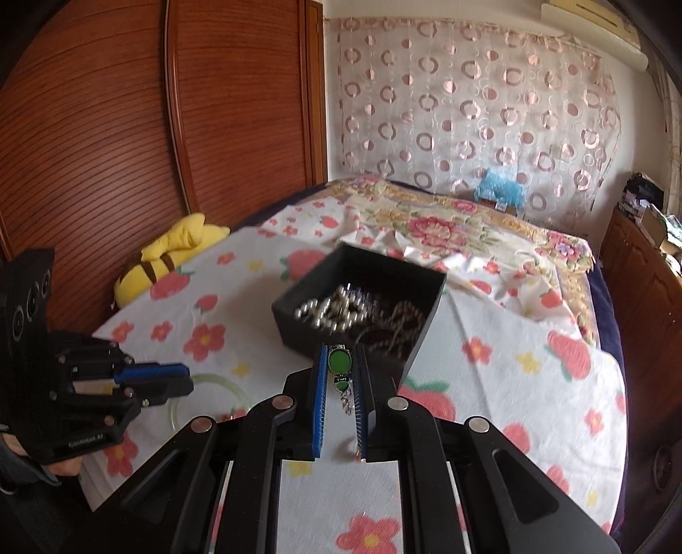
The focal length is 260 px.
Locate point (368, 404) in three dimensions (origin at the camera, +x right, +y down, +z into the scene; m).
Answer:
(0.009, 0.038, 0.079)

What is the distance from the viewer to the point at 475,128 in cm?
144.2

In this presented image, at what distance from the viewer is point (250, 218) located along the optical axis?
1026mm

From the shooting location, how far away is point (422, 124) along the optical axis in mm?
1625

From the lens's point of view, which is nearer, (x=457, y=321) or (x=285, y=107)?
(x=457, y=321)

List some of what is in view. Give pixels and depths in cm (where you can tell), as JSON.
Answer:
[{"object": "box", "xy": [362, 298], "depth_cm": 28.1}, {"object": "yellow striped plush toy", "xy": [171, 256], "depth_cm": 57.6}, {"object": "green-stone chain bracelet", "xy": [340, 361]}, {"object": "wooden wardrobe", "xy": [128, 128]}]

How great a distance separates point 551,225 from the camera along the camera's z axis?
4.676 ft

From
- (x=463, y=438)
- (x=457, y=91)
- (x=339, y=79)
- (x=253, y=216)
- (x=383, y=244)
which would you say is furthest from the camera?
(x=339, y=79)

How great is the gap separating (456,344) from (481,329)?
41 millimetres

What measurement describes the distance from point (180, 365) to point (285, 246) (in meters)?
0.28

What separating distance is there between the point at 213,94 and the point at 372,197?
880 millimetres

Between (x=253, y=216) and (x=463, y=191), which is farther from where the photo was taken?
(x=463, y=191)

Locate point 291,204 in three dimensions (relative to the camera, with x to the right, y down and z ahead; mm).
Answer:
(-209, -358, 1083)

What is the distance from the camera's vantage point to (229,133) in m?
0.82

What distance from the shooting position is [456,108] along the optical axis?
4.650 ft

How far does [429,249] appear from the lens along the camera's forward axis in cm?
90.8

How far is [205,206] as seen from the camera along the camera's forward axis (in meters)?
0.86

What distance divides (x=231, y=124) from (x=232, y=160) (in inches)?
6.03
